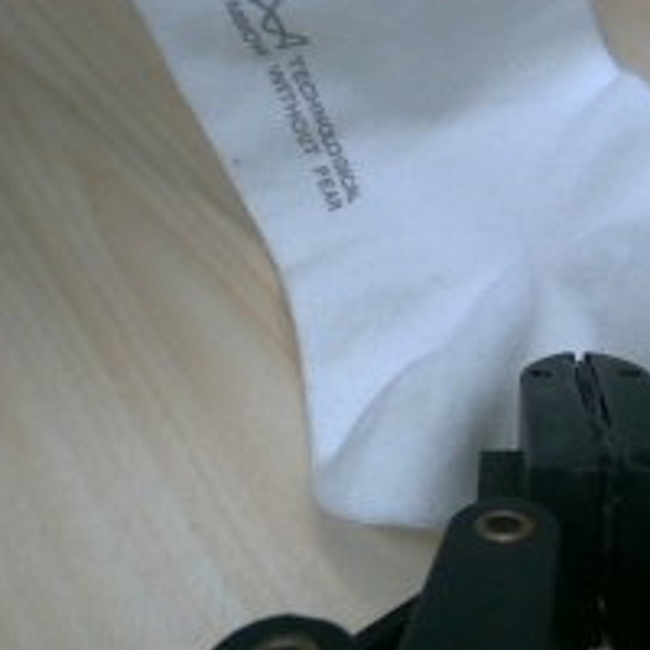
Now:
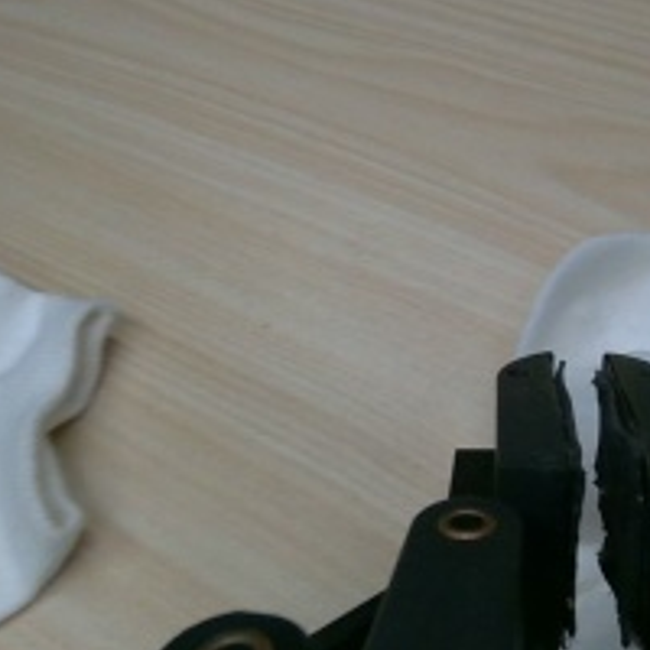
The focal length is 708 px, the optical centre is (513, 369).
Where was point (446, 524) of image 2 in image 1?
on the gripper
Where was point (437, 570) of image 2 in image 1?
on the gripper
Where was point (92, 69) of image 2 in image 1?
out of view
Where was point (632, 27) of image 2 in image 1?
out of view
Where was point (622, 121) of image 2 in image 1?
out of view
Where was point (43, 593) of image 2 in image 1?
out of view
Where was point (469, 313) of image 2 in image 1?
out of view
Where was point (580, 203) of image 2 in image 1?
out of view
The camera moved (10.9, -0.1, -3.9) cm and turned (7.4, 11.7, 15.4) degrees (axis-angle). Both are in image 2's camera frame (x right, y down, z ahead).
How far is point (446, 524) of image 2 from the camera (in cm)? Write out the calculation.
Match in image 1: it moves with the camera, so can't triangulate
Depth by eye ≈ 6.9 cm
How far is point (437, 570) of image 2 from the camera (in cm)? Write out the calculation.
Match in image 1: it moves with the camera, so can't triangulate
Depth by eye ≈ 6.2 cm
